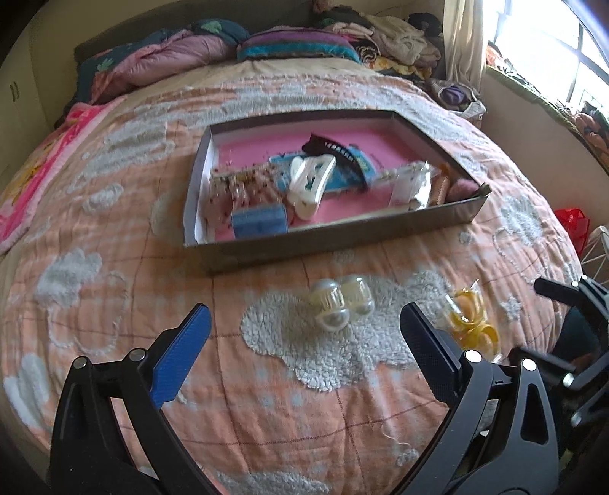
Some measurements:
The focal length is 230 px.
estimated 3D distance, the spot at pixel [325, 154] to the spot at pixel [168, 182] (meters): 0.201
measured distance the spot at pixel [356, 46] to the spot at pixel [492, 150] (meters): 1.335
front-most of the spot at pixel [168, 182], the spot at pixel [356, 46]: spot at pixel [168, 182]
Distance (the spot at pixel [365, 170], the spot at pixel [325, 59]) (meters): 0.987
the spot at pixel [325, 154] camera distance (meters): 0.268
